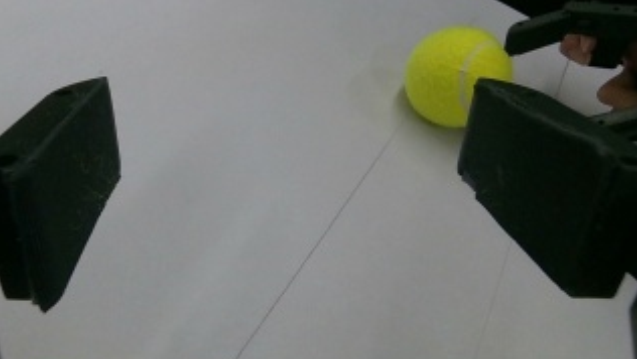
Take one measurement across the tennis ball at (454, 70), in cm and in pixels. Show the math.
Physical span ≈ 6.4 cm
Endpoints: (415, 108), (490, 36)
Span in the image = √((490 − 415)² + (108 − 36)²) = 104 px
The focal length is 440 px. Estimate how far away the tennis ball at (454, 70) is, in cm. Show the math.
Depth = focal length × physical span ÷ span in the image = 440 × 6.4 ÷ 104 = 27.1 cm
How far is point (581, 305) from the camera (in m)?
0.243
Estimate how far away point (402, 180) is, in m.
0.268
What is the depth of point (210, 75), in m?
0.284
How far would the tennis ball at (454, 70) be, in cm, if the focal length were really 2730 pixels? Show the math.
Depth = focal length × physical span ÷ span in the image = 2730 × 6.4 ÷ 104 = 168.0 cm
